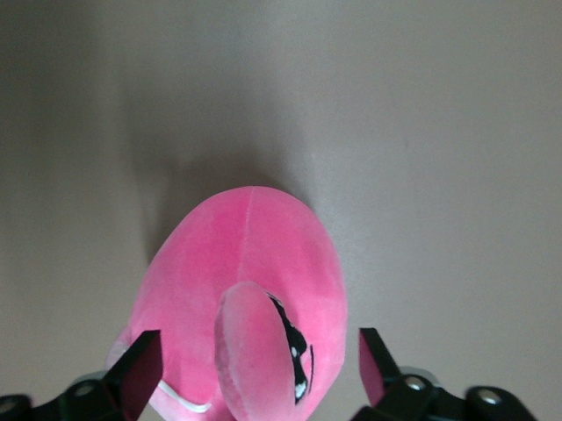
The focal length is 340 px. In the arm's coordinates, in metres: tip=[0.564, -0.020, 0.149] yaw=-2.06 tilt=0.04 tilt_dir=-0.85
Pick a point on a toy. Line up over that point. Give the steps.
Toy: pixel (237, 273)
Where the gripper would land: (260, 335)
Gap right in the picture ≈ -0.012 m
Gap up in the picture ≈ 0.025 m
Picture right, in the arm's axes = (cos(yaw), sin(yaw)) = (cos(-2.06), sin(-2.06)) = (-0.470, -0.883)
Picture up, in the arm's axes = (-sin(yaw), cos(yaw)) = (0.883, -0.470)
Move = gap right × picture right + gap up × picture up = -0.012 × (-0.470, -0.883) + 0.025 × (0.883, -0.470) = (0.028, -0.001) m
New position = tip + move = (0.564, -0.020) + (0.028, -0.001) = (0.592, -0.021) m
Length of the move = √(0.028² + (-0.001)²) = 0.028 m
Lined up before the move (within 0.02 m)? 0.028 ≥ 0.02, so no
